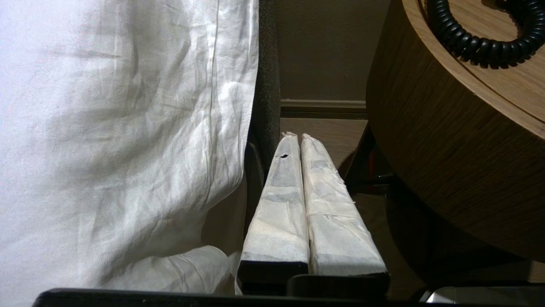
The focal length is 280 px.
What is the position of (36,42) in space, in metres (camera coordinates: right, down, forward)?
(-0.122, -0.059, 0.140)

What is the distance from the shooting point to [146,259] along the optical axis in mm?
166

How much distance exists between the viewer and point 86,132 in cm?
14.3

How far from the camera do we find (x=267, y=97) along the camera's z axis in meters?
0.46

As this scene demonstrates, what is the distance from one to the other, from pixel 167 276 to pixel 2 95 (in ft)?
0.42

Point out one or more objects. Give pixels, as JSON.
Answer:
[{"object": "coiled cord", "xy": [476, 40]}]

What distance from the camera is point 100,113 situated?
0.487 ft

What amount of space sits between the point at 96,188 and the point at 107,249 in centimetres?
3.2

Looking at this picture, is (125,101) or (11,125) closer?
(11,125)

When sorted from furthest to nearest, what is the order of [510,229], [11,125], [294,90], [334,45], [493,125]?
[294,90] > [334,45] > [510,229] > [493,125] > [11,125]

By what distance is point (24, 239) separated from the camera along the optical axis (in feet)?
0.41

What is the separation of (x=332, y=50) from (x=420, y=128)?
49.1 centimetres

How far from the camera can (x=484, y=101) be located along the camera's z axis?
0.629 feet

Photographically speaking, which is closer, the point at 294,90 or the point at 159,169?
the point at 159,169

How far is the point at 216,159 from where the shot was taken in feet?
0.70

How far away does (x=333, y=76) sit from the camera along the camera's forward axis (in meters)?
0.79

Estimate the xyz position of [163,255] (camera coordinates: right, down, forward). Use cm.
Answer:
(-7.4, 6.5, 18.3)

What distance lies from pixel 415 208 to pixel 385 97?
0.52m
